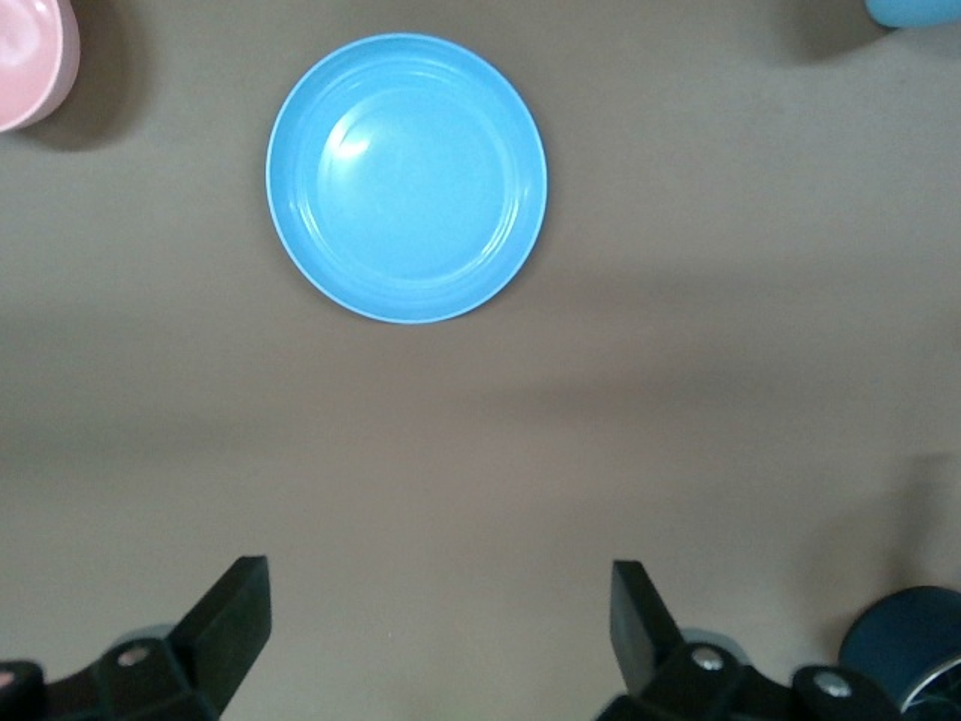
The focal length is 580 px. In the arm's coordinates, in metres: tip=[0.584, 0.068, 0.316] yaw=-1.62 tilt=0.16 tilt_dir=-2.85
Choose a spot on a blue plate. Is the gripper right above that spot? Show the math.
Blue plate: at (409, 165)
Spot straight below the gripper: (445, 334)
Offset right in the picture: about -0.023 m
Offset up in the picture: about 0.129 m
Picture right, in the arm's axes = (cos(yaw), sin(yaw)) = (cos(-1.62), sin(-1.62)) = (-0.049, -0.999)
Picture up, in the arm's axes = (-sin(yaw), cos(yaw)) = (0.999, -0.049)
Move = offset right * picture right + offset up * picture up = -0.023 * (-0.049, -0.999) + 0.129 * (0.999, -0.049) = (0.130, 0.017) m
Target = tip + move = (0.584, 0.068) + (0.130, 0.017) = (0.714, 0.085) m
Length of the move = sqrt(0.130^2 + 0.017^2) = 0.131 m
Lined up (within 0.02 m)? 0.131 >= 0.02, so no
